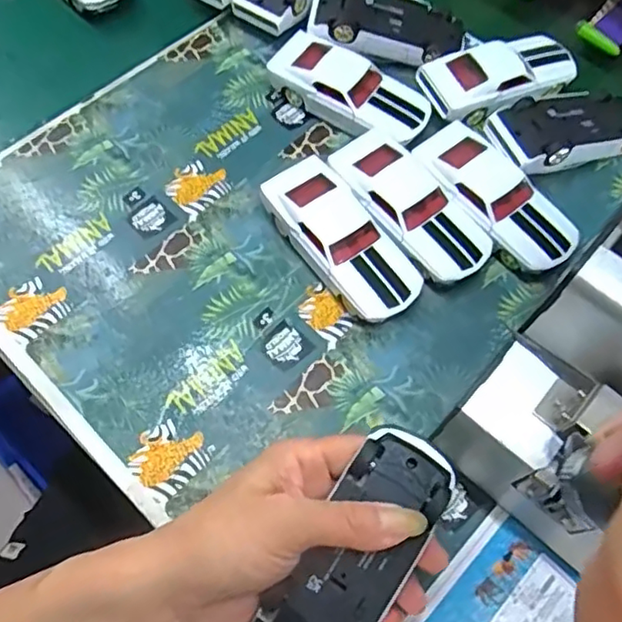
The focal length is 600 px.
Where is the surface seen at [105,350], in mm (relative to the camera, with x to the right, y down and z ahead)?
(-135, 26, 392)

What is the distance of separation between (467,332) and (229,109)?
257 millimetres

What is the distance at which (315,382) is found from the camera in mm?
387

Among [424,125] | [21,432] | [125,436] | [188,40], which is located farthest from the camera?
[21,432]

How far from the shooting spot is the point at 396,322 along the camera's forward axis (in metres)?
0.407

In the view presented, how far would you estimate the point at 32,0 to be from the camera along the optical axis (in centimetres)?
53.1

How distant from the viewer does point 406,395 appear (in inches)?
15.20

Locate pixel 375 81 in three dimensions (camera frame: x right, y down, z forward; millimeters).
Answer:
(49, -176, 458)

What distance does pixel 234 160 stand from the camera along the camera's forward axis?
461 mm

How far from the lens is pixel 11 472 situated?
1010 mm

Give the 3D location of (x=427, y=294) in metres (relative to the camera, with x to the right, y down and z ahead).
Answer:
(0.082, -0.012, 0.418)

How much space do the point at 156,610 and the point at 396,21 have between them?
1.449 feet

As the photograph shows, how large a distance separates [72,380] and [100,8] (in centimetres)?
33.1

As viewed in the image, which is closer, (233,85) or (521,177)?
(521,177)

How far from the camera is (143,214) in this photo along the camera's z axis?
0.438 metres

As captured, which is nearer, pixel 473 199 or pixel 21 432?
pixel 473 199

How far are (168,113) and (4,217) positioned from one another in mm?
149

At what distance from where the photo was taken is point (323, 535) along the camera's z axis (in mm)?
268

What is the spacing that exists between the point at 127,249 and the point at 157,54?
0.189 meters

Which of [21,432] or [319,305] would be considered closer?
[319,305]

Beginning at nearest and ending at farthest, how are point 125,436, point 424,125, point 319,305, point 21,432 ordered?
1. point 125,436
2. point 319,305
3. point 424,125
4. point 21,432

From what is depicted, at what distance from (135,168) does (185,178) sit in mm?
41

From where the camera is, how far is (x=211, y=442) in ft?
1.208
